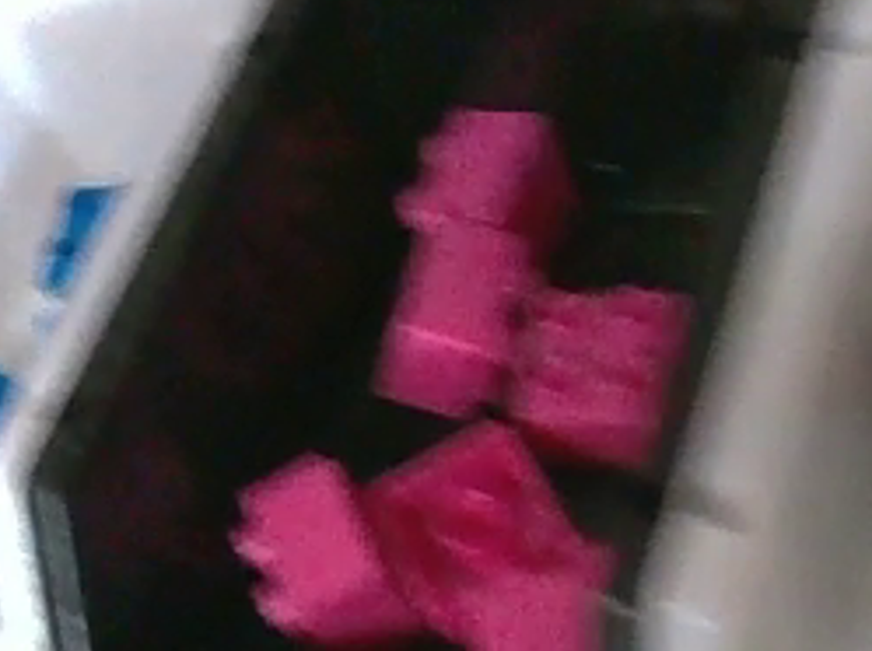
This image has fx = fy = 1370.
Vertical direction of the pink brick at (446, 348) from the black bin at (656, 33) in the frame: down
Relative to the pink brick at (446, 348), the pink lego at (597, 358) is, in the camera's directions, 3.1 cm right, 0.2 cm down and 0.1 cm back.
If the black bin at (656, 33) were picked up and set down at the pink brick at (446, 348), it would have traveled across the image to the left.
